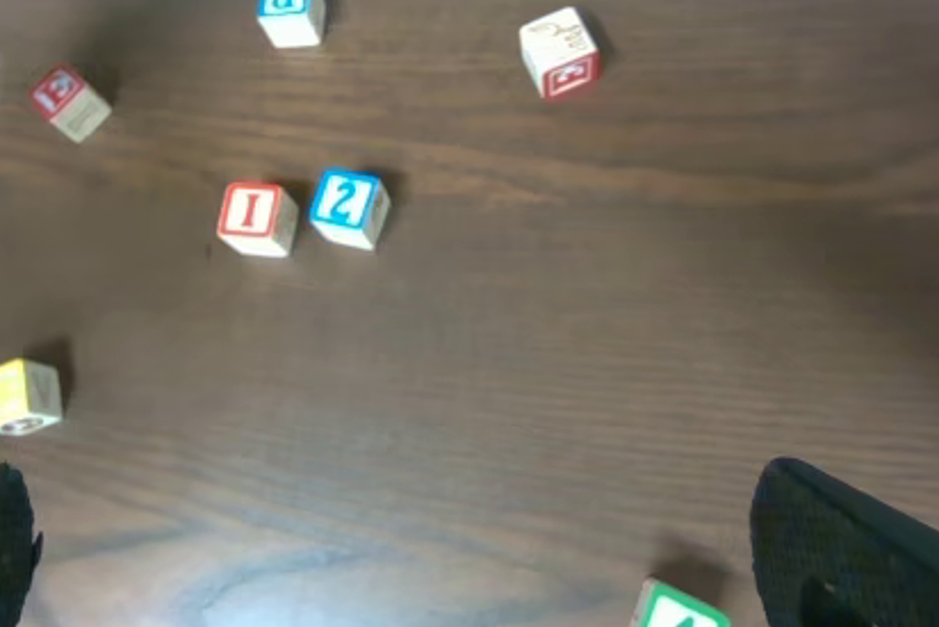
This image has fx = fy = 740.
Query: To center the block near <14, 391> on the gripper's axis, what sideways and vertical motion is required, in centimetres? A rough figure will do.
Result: 19 centimetres left and 15 centimetres down
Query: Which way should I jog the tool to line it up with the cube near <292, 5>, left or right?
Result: Left
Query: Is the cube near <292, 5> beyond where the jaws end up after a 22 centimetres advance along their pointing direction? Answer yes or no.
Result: Yes
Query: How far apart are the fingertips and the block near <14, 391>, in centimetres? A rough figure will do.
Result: 34 centimetres
